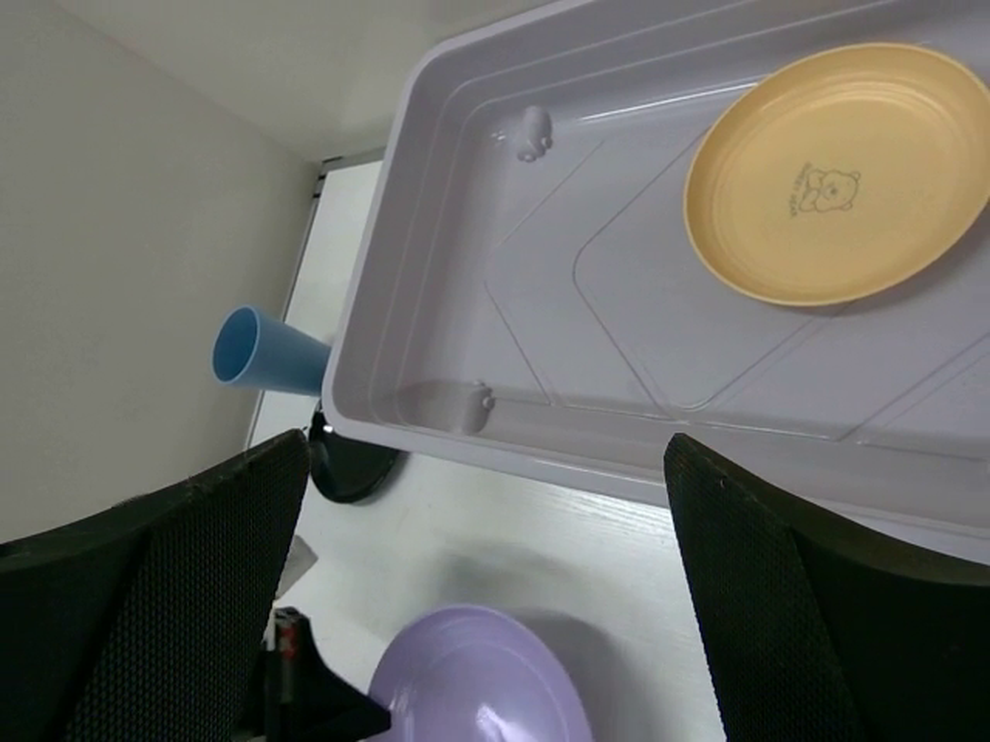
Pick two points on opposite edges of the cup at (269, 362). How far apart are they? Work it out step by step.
Actual span ~ 7.4 cm
Edge pixels: (265, 389), (276, 320)
Span in the image = sqrt((276 - 265)**2 + (389 - 320)**2) = 70 px
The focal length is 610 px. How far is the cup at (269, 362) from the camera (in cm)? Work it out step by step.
Distance = focal length * actual span / span in the image = 610 * 7.4 / 70 = 64.5 cm
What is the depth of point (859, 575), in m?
0.067
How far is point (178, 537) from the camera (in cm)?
9.1
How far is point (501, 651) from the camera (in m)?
0.448
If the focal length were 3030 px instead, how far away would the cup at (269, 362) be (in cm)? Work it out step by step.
Distance = focal length * actual span / span in the image = 3030 * 7.4 / 70 = 320.3 cm
